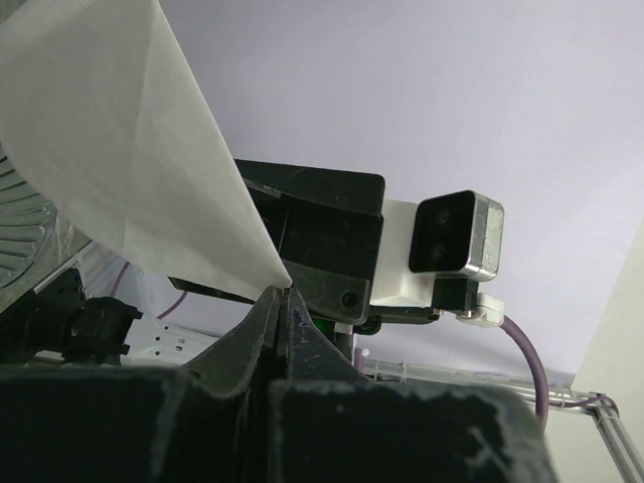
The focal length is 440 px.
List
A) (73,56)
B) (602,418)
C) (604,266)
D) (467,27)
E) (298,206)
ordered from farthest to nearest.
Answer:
(602,418), (604,266), (467,27), (298,206), (73,56)

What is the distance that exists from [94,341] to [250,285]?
0.457 m

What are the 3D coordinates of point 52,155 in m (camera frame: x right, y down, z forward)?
(-0.097, -0.031, 0.151)

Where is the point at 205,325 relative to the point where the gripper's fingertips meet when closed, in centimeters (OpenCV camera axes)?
(-23.4, 16.0, 76.2)

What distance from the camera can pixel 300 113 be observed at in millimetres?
684

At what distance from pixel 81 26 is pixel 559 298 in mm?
846

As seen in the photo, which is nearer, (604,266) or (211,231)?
(211,231)

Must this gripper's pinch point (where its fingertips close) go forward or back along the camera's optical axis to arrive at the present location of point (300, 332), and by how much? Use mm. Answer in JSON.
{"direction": "back", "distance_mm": 50}

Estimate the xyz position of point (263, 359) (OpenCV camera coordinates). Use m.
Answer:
(-0.012, 0.023, 0.084)

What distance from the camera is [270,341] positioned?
9.4 centimetres

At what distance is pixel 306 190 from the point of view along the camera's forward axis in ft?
0.683

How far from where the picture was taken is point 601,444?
97.2 cm

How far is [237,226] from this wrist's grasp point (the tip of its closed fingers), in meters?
0.028

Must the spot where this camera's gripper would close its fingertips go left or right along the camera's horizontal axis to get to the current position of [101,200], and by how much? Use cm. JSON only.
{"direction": "left", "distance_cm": 6.9}

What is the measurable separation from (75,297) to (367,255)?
0.594 m

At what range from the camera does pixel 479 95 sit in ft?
2.117

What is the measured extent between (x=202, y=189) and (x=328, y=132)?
572 millimetres

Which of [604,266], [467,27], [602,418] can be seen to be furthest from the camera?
[602,418]

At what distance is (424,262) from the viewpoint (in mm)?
228

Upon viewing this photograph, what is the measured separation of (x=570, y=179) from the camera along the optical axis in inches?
27.17

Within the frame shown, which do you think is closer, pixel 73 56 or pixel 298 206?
pixel 73 56

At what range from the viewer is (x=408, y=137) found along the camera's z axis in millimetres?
684

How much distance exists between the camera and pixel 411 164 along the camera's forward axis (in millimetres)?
705

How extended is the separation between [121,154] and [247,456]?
0.122 m

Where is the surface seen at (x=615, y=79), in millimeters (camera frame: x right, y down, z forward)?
(409, -225, 620)

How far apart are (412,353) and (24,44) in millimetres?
817

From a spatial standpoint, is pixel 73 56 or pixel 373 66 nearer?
pixel 73 56
